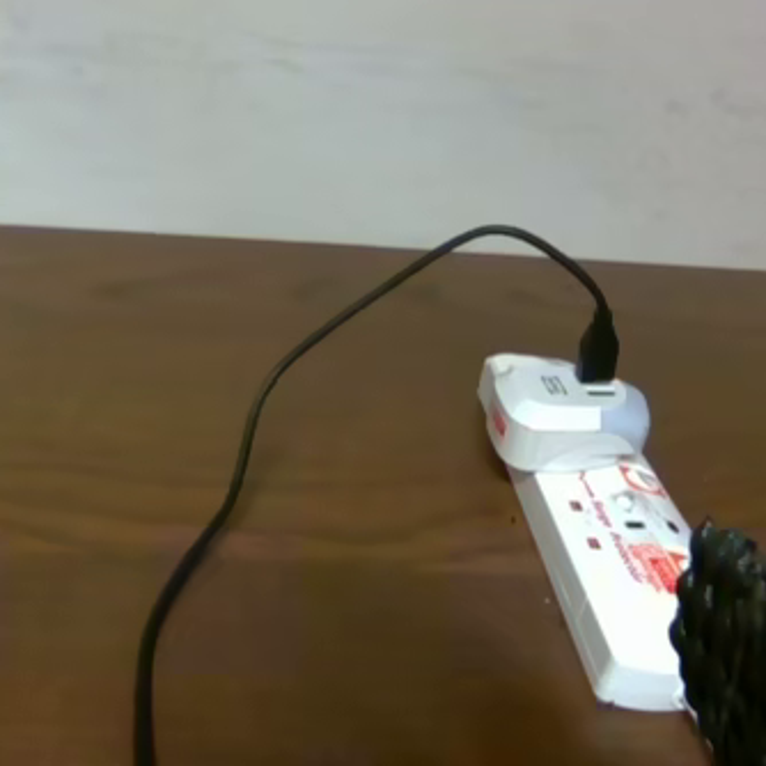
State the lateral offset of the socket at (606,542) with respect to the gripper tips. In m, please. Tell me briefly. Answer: From here, 0.125 m to the right.
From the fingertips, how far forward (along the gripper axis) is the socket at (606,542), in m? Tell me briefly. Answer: About 0.171 m.
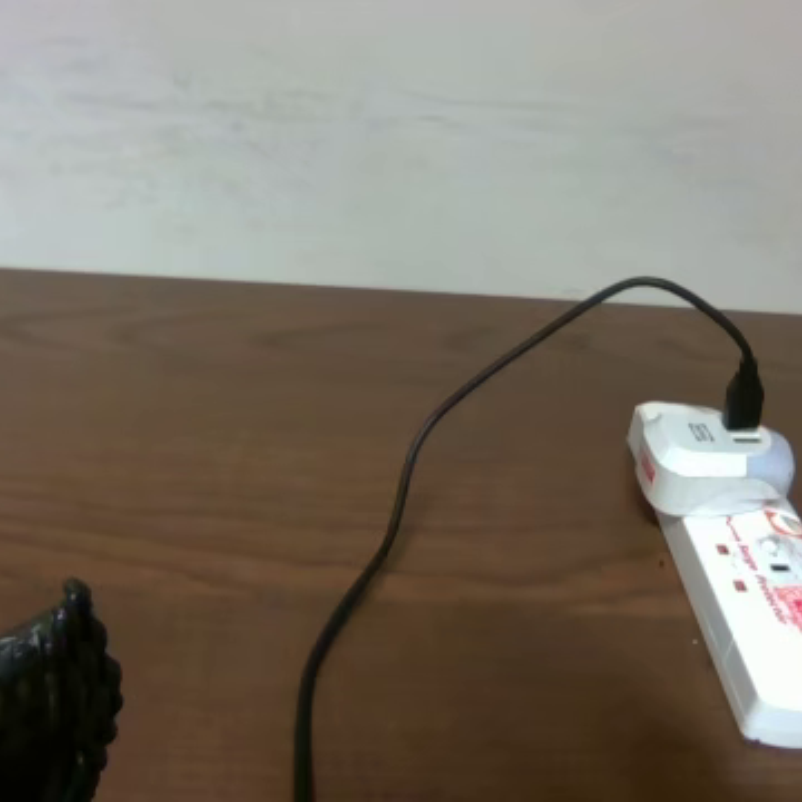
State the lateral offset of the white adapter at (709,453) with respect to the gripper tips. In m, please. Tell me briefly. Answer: From here, 0.117 m to the right.
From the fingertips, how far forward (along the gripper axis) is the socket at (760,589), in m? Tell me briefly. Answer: About 0.168 m.
